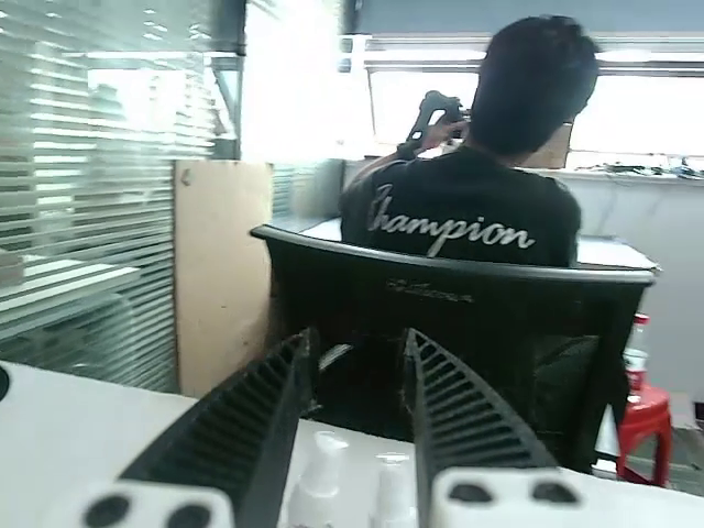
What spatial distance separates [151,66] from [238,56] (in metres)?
0.30

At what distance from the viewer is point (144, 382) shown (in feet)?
3.55

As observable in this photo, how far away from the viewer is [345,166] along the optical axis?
6.698 feet

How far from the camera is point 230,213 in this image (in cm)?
126.2

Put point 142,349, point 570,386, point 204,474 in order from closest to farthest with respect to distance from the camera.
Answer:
point 204,474
point 570,386
point 142,349

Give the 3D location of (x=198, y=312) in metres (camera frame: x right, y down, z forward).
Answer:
(-0.395, 0.118, 1.202)

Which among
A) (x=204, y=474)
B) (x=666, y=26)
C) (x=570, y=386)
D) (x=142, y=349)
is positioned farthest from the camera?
(x=666, y=26)

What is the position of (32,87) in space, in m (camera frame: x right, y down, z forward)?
(-0.510, -0.274, 0.766)

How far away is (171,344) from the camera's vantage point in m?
1.14

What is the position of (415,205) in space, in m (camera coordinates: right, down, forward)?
(0.087, -0.097, 0.809)

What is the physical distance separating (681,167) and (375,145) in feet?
4.12

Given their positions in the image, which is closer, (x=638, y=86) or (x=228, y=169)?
(x=228, y=169)

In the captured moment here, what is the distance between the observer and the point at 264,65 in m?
1.34

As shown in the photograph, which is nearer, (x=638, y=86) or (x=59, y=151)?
(x=59, y=151)

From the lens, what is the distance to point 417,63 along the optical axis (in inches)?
83.23

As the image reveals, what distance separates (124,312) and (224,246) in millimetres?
322

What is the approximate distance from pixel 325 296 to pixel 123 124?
585 millimetres

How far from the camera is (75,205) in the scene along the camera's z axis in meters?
0.87

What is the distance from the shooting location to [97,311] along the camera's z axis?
94.3cm

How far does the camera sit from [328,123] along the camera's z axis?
70.96 inches

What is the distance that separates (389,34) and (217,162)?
1258 mm

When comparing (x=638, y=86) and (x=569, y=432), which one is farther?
(x=638, y=86)

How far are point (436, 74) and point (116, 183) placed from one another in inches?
61.23
